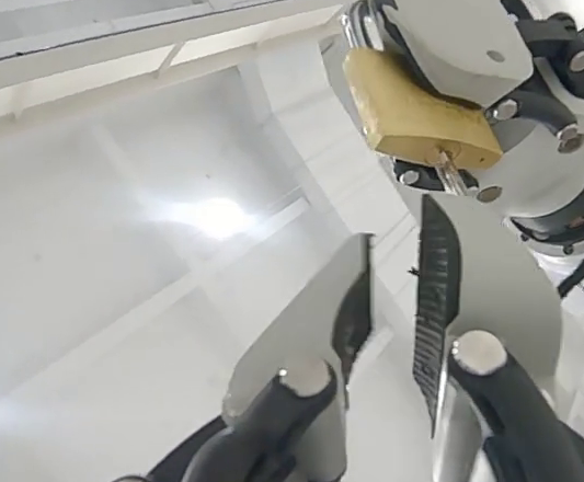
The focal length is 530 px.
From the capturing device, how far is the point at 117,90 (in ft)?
11.457

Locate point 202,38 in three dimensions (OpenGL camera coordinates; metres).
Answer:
(-0.563, 1.296, -3.480)

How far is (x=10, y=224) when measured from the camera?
3.100 m

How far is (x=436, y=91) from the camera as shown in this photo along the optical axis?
5.84 inches

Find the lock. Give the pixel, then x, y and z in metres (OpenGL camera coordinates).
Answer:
[414,112], at (0.035, 0.035, -0.143)

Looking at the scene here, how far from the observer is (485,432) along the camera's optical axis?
7.7 centimetres

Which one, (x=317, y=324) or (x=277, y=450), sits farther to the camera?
(x=317, y=324)

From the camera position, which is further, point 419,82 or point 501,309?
point 419,82

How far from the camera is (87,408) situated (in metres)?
3.028

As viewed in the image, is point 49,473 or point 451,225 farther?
point 49,473

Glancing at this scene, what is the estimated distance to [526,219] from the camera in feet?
0.764

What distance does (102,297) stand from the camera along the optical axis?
3261 mm

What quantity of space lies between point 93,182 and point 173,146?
0.614 meters

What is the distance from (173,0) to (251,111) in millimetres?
1022

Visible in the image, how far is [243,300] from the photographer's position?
12.140ft

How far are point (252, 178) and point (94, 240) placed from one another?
121.0cm

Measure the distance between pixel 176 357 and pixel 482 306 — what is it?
3.446 m

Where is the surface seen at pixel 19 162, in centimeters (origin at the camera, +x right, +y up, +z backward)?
(-155.5, 44.3, -320.1)
